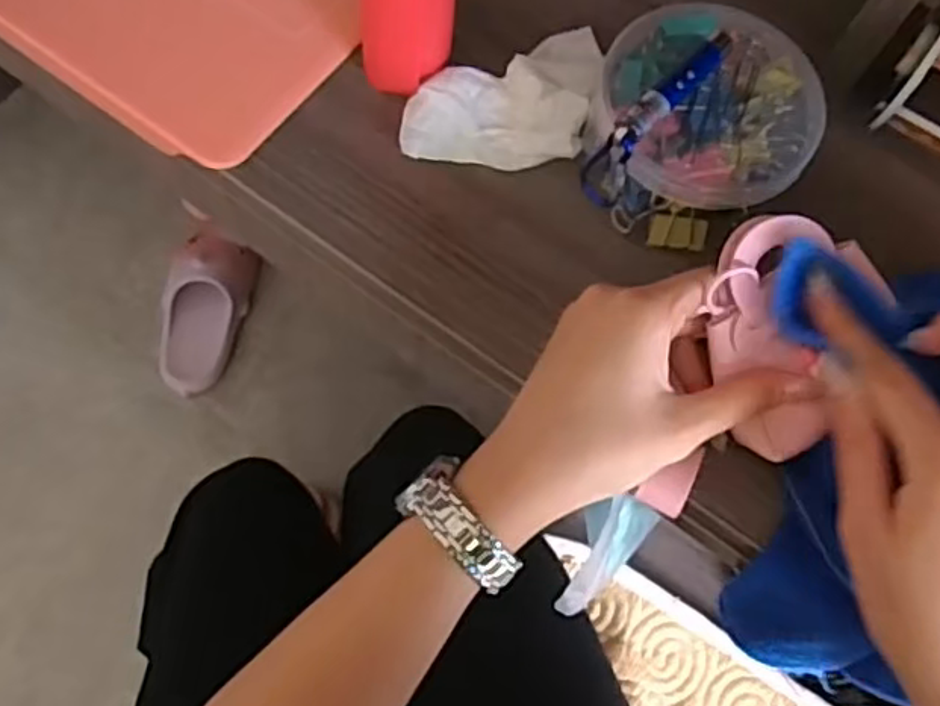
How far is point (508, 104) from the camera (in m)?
0.407
